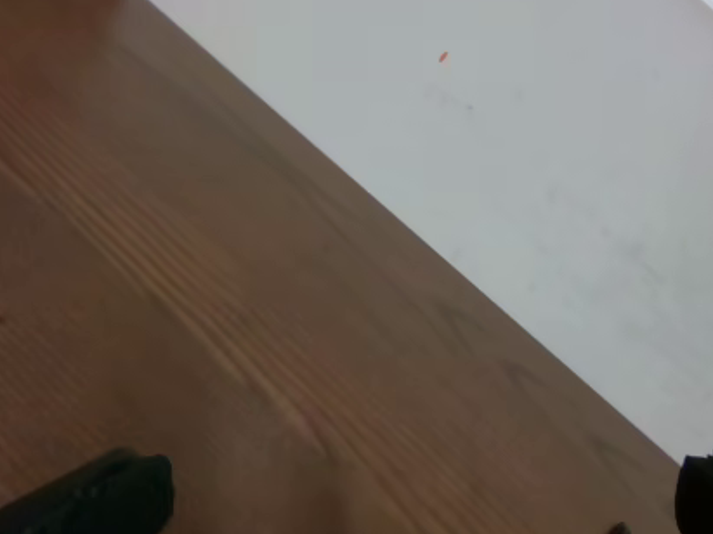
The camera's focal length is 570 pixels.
Q1. If you measured from the camera, would the point at (446, 276) or the point at (52, 356) be closer?
a: the point at (52, 356) b: the point at (446, 276)
A1. a

Q2. If you measured from the camera, would the point at (672, 123) or the point at (354, 330) be closer?
a: the point at (354, 330) b: the point at (672, 123)
A2. a

Q3. If you measured from the camera, would the point at (588, 463) or the point at (689, 432) be closer?
a: the point at (588, 463) b: the point at (689, 432)
A3. a

